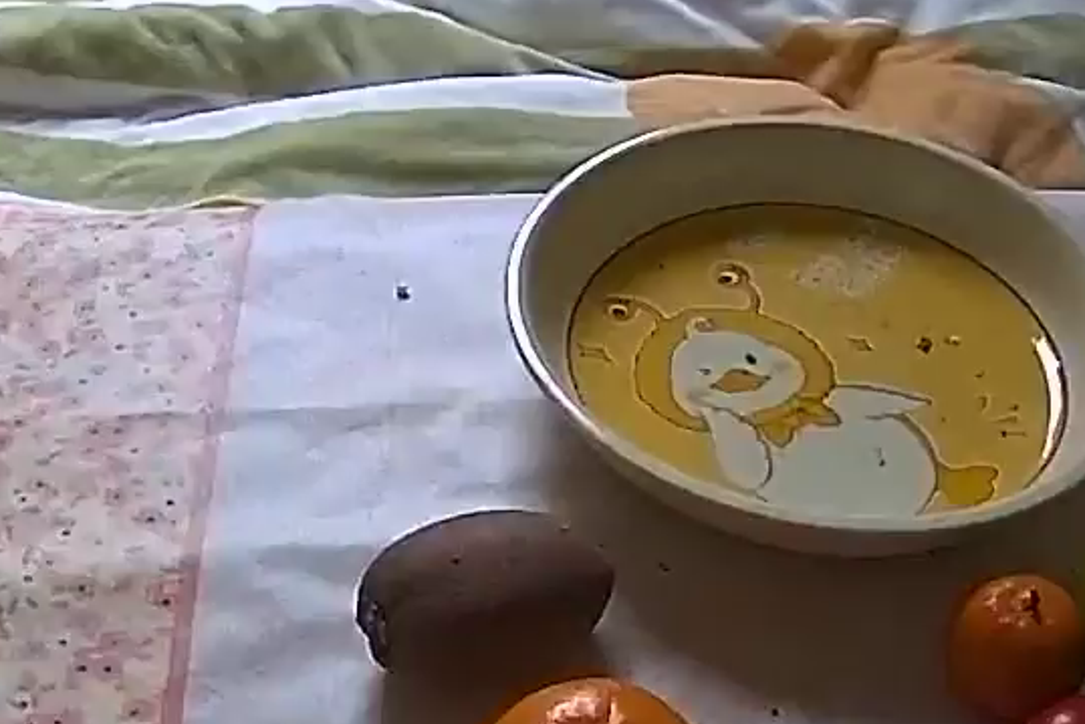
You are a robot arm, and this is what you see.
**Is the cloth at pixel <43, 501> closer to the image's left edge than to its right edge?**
yes

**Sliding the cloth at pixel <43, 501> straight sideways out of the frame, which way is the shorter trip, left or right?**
left

